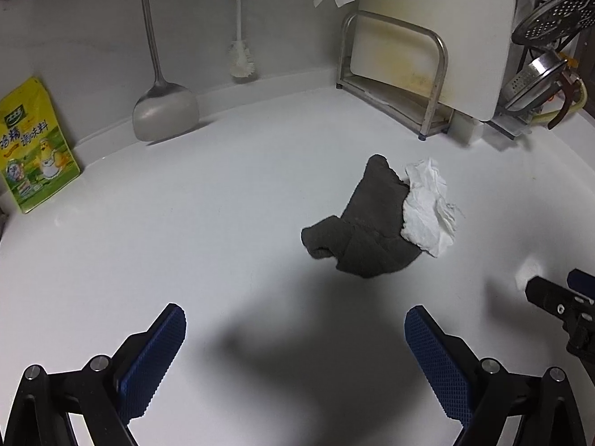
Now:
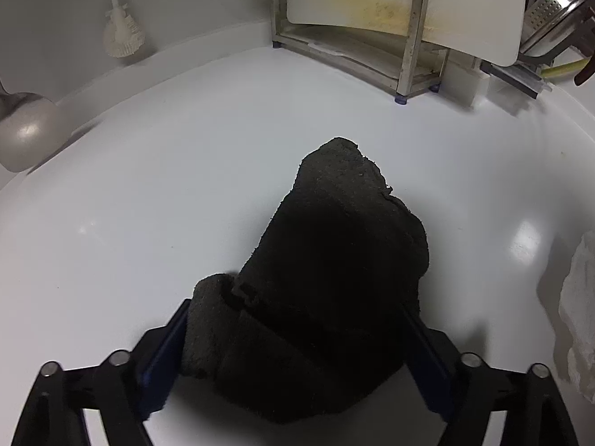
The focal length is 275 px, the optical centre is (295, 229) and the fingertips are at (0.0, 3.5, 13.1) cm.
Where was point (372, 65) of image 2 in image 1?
[405, 112]
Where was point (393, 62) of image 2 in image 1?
[419, 111]
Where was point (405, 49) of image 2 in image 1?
[428, 106]
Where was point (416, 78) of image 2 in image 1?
[433, 124]
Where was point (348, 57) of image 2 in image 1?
[390, 105]
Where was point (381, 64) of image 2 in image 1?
[411, 112]
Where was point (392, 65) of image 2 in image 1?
[418, 113]
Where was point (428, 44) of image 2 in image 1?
[441, 104]
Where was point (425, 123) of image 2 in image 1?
[436, 154]
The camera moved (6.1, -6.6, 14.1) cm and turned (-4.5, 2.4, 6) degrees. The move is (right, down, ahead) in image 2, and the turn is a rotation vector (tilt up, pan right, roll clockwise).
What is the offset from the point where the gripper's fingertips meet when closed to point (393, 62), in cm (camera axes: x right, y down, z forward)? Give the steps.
Match in image 1: (419, 111)
Lens distortion: too large to triangulate
Depth by eye ≈ 22.4 cm
Right of the camera ≈ 9.8 cm
Down from the camera ≈ -16.7 cm
Offset = (right, down, depth) - fingertips = (9.8, -16.7, 22.4) - (0.0, 3.5, 13.1) = (9.8, -20.2, 9.3) cm
Between the fingers? no
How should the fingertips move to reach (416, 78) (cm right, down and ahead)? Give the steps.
Match in image 1: (433, 124)
Lens distortion: too large to triangulate
Depth by eye ≈ 22.5 cm
Right of the camera ≈ 12.0 cm
Down from the camera ≈ -15.1 cm
Offset = (right, down, depth) - fingertips = (12.0, -15.1, 22.5) - (0.0, 3.5, 13.1) = (12.0, -18.6, 9.4) cm
Between the fingers? no
